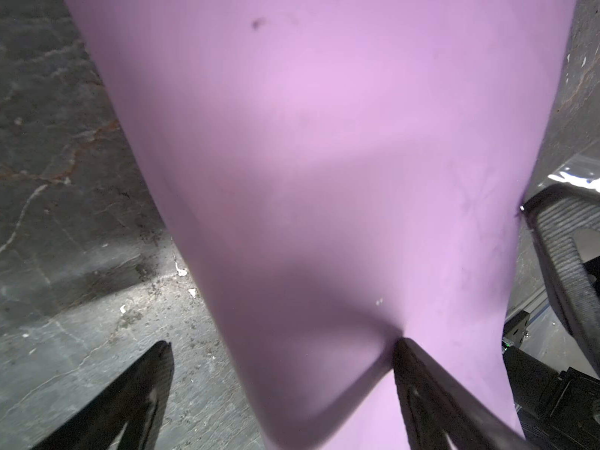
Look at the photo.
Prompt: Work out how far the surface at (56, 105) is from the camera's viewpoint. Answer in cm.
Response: 8.0 cm.

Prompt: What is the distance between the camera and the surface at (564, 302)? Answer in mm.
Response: 119 mm.

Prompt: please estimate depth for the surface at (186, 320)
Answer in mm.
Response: 130 mm.

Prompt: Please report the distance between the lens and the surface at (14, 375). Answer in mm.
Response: 97 mm.

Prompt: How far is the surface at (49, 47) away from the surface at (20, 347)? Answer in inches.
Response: 4.2 in.

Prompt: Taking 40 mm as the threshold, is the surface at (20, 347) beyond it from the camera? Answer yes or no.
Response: Yes.

